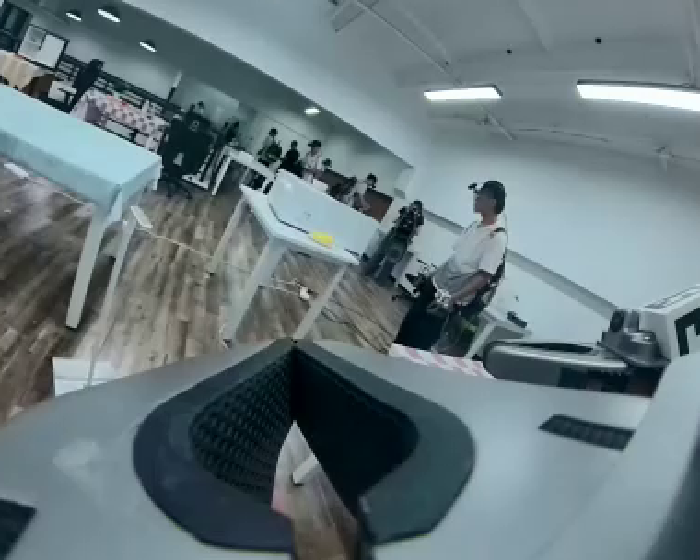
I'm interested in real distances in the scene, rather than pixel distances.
Pixel <430, 63> and pixel <507, 349> are 481cm apart.
The camera sees pixel <164, 45> at a depth of 353cm.
Between pixel <236, 172> and pixel <380, 343>, the distance is 446cm.
In camera coordinates, pixel <511, 148> has a depth of 392cm.
The real-world distance between pixel <511, 148> and pixel <164, 45> is approximately 688cm.
Looking through the camera, pixel <236, 172> is about 513cm away.
